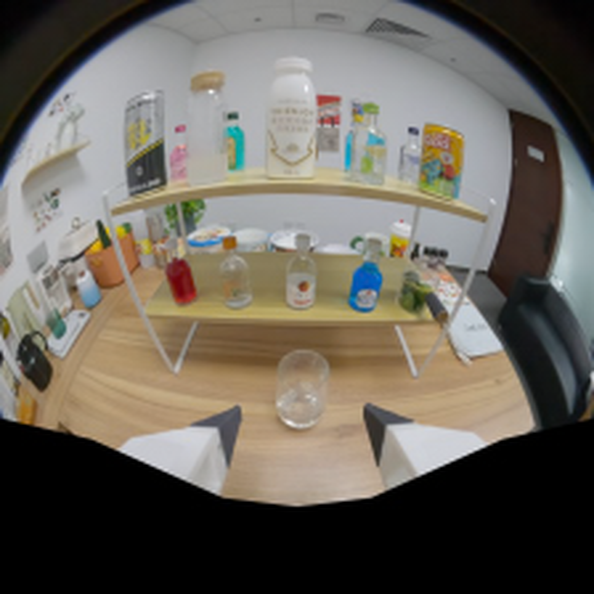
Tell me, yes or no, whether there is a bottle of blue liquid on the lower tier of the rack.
Yes, there is one.

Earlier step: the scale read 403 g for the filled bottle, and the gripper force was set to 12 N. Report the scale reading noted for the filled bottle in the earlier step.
The scale read 403 g for the filled bottle.

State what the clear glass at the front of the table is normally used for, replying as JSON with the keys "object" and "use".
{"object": "clear glass", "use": "holding drinks"}

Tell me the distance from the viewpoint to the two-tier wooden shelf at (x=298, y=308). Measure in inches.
12.4 inches

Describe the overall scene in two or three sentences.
A two-tier wooden rack with white metal legs stands on a wooden table, holding an assortment of bottles and cans. An empty clear glass sits in front of it, between two dark-tipped gripper fingers. Behind are white walls, a dark brown door and a black chair on the right.

